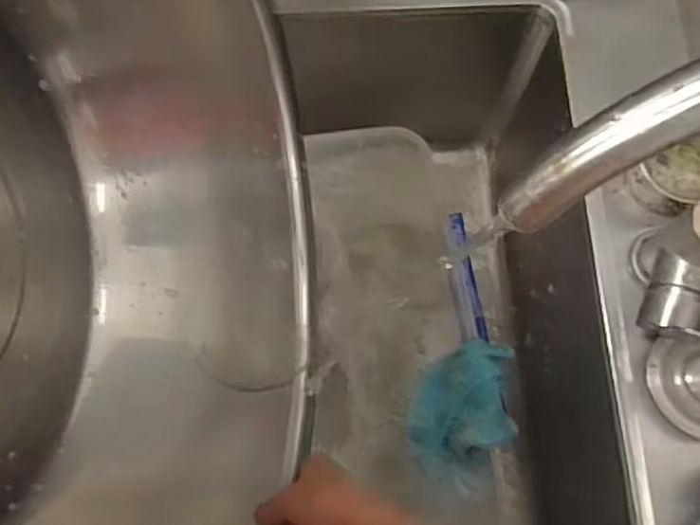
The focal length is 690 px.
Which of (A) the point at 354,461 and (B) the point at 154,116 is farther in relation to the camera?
(A) the point at 354,461

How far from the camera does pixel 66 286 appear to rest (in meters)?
0.580

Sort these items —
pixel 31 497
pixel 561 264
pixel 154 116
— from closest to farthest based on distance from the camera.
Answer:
pixel 31 497, pixel 154 116, pixel 561 264

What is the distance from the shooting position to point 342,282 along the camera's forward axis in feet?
2.356

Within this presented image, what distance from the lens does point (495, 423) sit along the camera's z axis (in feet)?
2.081

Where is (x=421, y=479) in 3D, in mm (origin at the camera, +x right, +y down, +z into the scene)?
(68, 207, 658)

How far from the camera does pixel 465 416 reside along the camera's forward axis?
0.645 meters

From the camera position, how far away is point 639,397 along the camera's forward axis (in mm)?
506

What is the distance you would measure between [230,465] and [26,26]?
382mm

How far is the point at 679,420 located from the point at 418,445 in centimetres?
24.9

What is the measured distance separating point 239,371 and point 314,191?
22.6 centimetres

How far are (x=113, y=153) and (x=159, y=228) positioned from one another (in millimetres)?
75

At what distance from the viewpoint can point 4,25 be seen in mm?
516

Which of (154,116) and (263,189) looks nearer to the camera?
(154,116)

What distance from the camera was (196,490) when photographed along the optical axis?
1.796 ft

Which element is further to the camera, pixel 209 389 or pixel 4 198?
pixel 209 389

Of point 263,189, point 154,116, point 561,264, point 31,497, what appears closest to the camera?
point 31,497

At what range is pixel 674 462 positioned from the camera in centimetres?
49.8

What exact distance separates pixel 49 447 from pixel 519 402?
0.484 m

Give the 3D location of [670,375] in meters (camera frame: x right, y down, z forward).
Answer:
(0.232, 0.082, 0.501)

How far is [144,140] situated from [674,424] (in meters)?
0.470

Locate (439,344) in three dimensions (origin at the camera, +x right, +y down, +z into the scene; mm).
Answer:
(90, 83, 696)

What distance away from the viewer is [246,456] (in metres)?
0.580
